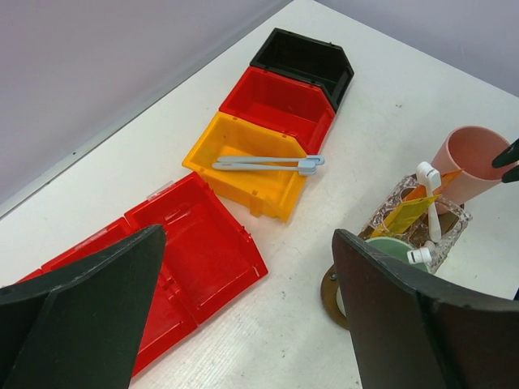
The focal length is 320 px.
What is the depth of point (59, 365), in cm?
7.5
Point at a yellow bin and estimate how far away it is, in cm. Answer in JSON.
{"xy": [219, 141], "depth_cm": 56.1}
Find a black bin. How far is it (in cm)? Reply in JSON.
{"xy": [294, 56], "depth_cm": 65.9}
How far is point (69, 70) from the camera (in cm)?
51.0
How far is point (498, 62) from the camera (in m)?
0.667
